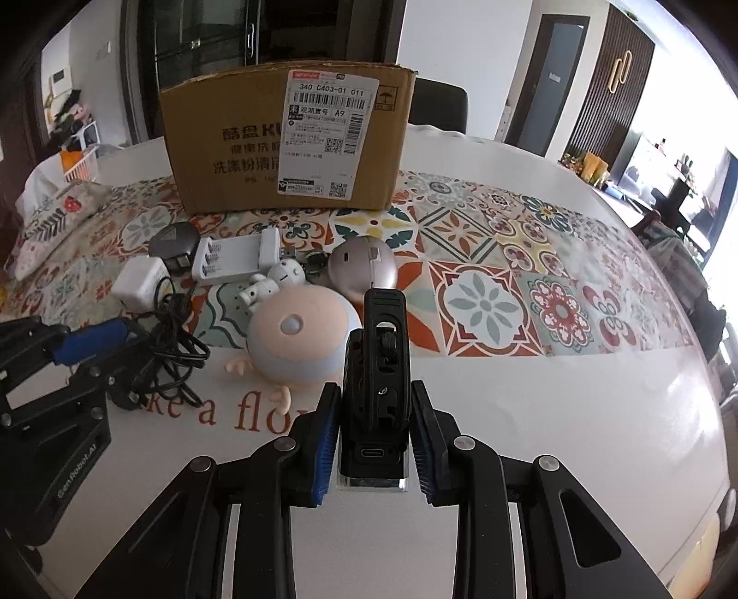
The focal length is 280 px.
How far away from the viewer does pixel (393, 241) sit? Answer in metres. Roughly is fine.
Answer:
0.27 metres
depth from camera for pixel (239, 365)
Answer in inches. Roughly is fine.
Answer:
6 inches
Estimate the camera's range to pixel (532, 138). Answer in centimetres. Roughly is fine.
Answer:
272 centimetres
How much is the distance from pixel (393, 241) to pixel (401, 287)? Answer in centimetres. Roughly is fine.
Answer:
6 centimetres
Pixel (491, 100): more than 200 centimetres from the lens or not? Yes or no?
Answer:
no
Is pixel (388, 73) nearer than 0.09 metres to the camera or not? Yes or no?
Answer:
no
